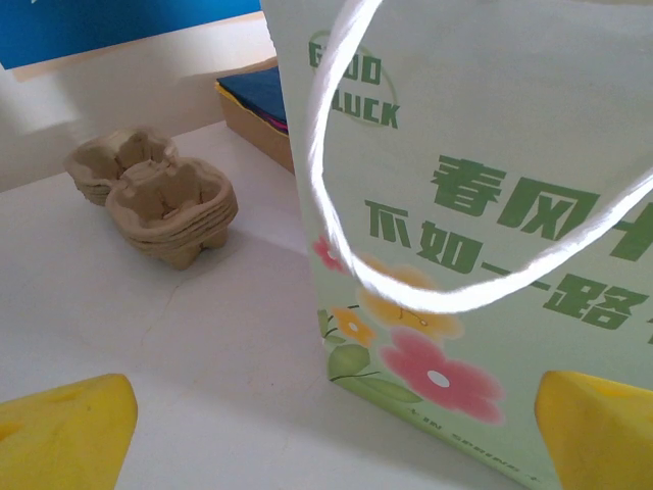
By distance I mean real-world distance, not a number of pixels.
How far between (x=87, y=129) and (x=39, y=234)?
0.599 ft

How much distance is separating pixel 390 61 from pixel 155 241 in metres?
0.288

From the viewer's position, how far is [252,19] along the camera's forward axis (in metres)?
0.591

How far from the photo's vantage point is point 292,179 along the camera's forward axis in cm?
49.4

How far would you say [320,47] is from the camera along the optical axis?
119mm

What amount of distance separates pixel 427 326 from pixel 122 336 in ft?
0.907

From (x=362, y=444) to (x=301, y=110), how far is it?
0.223 meters

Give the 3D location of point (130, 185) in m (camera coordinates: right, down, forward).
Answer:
(-0.194, -0.058, 0.394)

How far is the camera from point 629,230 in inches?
3.94

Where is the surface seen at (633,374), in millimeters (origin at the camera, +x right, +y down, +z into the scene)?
(100, 42, 130)

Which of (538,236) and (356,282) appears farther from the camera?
(356,282)

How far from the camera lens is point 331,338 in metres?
0.252

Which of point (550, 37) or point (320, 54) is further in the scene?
point (320, 54)

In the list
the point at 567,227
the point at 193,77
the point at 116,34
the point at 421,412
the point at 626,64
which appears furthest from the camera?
the point at 193,77

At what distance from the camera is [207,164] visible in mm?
400

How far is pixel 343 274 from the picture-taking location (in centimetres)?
19.5

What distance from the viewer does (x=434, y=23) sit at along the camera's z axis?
0.307 ft

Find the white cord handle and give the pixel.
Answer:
(406, 296)
